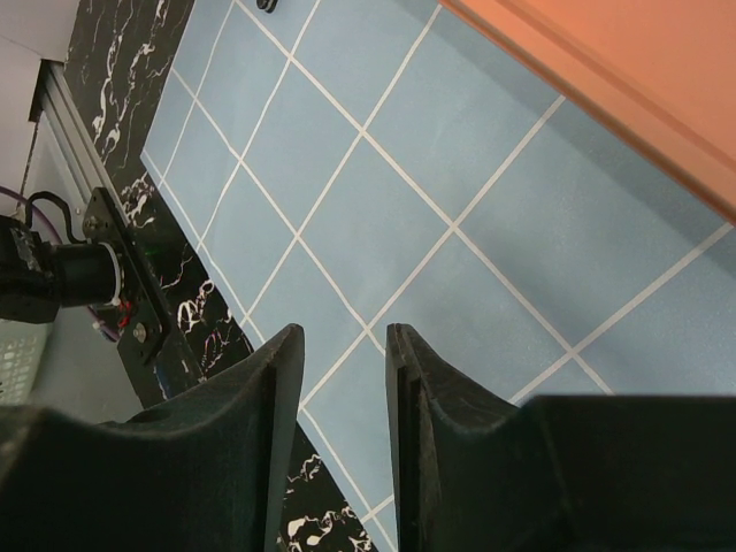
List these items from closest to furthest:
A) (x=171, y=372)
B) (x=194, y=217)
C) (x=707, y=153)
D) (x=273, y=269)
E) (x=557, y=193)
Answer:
(x=707, y=153) < (x=557, y=193) < (x=273, y=269) < (x=194, y=217) < (x=171, y=372)

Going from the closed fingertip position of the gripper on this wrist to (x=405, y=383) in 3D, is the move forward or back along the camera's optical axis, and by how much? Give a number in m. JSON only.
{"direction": "back", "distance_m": 0.054}

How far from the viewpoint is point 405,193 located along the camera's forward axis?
0.807 ft

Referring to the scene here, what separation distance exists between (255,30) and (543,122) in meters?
0.219

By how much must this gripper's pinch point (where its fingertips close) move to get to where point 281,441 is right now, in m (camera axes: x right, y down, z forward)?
(-0.013, 0.021, -0.043)

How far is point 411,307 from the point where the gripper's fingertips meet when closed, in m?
0.105

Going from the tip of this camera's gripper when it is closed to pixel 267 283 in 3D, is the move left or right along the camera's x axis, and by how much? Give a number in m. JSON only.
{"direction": "left", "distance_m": 0.065}

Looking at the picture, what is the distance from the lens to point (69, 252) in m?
0.418

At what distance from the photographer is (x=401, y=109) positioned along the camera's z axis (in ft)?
0.798

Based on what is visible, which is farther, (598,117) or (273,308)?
(273,308)

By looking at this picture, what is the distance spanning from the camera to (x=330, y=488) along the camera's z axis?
30.1 cm

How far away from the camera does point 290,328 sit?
0.135 metres

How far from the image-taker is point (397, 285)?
254 millimetres

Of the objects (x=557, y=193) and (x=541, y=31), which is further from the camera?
(x=557, y=193)

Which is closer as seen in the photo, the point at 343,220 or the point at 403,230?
the point at 403,230

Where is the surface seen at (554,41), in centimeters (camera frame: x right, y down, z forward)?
(6.7, -8.6, 16.3)

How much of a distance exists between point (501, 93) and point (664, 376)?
0.140 meters

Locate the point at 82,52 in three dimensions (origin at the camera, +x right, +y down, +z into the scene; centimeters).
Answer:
(-31.8, -25.3, 49.7)

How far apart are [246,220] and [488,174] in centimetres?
18.9

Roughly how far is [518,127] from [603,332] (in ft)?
0.322

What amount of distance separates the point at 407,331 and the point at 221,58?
0.301m

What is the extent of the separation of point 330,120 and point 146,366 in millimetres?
330

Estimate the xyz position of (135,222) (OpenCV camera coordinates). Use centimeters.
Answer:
(-23.3, -5.7, 44.8)

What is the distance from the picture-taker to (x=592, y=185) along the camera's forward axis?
18.8 cm

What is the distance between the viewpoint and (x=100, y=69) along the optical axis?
0.471 meters

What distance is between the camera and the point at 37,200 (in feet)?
2.057

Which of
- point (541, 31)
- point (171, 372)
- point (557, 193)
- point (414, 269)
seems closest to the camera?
point (541, 31)
